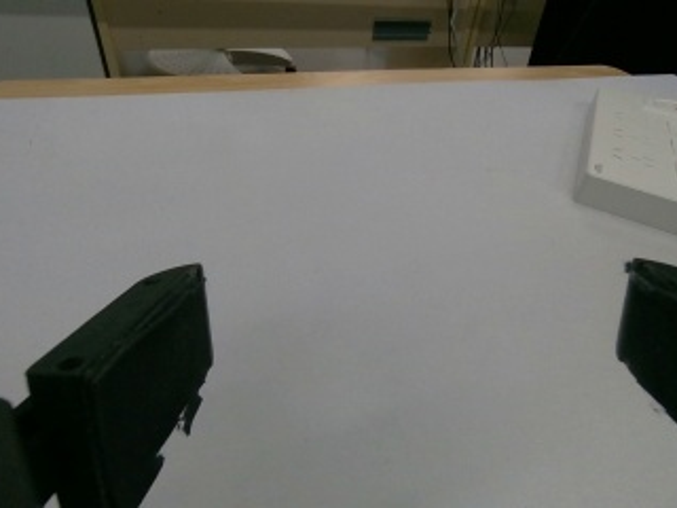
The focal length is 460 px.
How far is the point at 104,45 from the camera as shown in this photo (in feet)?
4.20

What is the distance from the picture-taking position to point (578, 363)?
21.4 centimetres

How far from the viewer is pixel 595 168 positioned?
317mm

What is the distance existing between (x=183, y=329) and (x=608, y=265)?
0.894 feet

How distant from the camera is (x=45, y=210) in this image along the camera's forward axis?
0.27 metres

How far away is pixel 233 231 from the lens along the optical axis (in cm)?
27.2

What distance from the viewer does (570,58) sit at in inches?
48.94

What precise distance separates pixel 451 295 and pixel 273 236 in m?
0.11

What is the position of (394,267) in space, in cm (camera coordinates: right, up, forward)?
(3.2, -0.8, 25.7)

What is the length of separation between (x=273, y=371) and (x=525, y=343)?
0.12m

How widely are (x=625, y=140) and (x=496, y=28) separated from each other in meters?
1.43

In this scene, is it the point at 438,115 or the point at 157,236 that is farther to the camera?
the point at 438,115

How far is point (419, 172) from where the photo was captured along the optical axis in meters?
0.34

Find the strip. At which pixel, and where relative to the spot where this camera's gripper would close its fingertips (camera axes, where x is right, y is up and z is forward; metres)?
[648,159], offset (0.221, 0.080, 0.223)

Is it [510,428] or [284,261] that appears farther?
[284,261]

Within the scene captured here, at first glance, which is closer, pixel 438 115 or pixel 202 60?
pixel 438 115

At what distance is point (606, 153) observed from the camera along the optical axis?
33.8 centimetres

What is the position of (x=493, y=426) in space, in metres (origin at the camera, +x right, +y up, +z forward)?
(0.064, -0.071, 0.186)
